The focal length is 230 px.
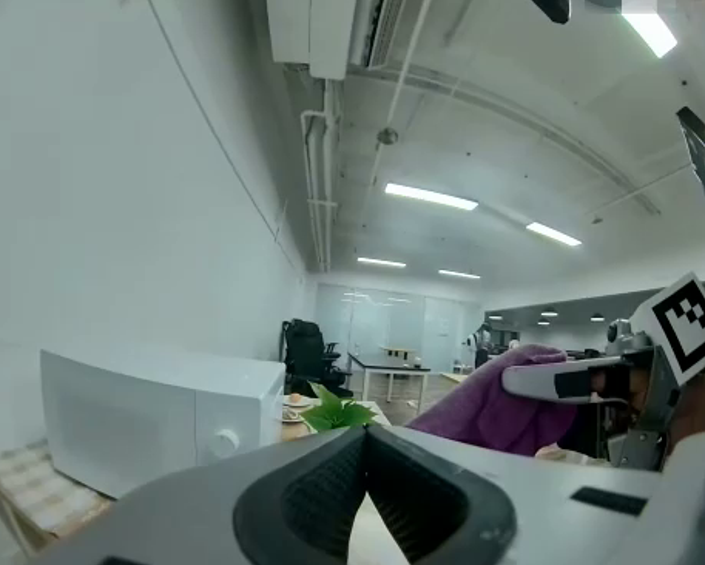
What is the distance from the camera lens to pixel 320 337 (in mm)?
2733

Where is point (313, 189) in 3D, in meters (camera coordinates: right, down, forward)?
(-0.477, -1.166, 2.827)

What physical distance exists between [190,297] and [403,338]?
16.753ft

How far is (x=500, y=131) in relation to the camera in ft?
7.963

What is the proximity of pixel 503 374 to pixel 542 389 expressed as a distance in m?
0.037

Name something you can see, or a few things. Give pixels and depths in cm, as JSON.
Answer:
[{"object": "purple cloth", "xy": [492, 405], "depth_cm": 16.5}]

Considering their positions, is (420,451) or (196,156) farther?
(196,156)

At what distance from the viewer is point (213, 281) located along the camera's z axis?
147.2 cm

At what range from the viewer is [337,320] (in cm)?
583.1

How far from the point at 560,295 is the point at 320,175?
18.971ft

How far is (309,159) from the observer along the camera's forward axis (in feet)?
7.551

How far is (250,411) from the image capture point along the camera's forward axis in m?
0.275

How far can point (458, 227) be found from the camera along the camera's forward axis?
16.026 ft

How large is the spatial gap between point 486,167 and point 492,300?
152.88 inches

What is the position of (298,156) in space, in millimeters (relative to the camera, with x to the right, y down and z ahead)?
(-729, -1718, 2994)

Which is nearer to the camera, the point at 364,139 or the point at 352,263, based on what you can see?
the point at 364,139

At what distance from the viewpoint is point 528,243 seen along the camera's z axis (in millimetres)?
4807

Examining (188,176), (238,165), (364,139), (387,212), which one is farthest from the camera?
(387,212)
